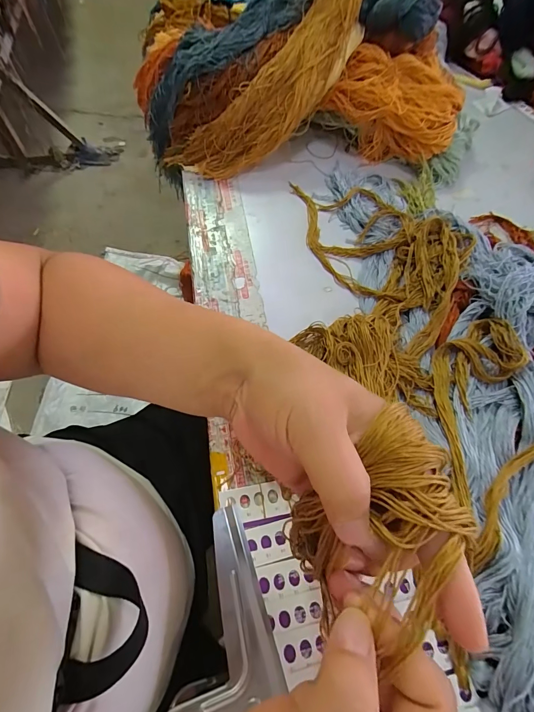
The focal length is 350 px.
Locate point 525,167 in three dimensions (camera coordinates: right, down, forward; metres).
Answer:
(0.431, -0.314, 0.586)

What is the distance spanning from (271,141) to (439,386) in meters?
0.416

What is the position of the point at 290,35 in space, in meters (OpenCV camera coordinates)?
(0.033, -0.447, 0.491)

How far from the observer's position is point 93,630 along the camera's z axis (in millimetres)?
247

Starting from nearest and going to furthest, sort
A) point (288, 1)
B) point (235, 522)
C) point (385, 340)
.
point (235, 522) < point (385, 340) < point (288, 1)

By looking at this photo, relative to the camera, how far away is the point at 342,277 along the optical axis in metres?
0.460

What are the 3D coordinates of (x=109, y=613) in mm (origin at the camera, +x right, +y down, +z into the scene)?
(-115, 187, 256)

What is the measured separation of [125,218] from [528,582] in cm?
154.3

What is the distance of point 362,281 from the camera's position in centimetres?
45.5

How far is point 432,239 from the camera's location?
0.445 metres

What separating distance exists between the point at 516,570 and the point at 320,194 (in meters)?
0.495

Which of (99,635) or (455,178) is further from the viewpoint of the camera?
(455,178)

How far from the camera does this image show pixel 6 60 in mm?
1167

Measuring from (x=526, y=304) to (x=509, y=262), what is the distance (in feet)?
0.276

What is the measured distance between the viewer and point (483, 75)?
2.197 ft

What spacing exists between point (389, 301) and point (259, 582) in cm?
32.5

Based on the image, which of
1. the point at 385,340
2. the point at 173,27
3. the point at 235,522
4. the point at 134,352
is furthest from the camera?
the point at 173,27

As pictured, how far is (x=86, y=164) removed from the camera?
1400 mm

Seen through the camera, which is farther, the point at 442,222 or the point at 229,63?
the point at 229,63

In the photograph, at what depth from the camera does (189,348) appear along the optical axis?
0.216m

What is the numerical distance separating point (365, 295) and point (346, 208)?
0.148 m

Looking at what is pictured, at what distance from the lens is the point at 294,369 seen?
0.173 m

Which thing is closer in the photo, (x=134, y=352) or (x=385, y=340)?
(x=134, y=352)
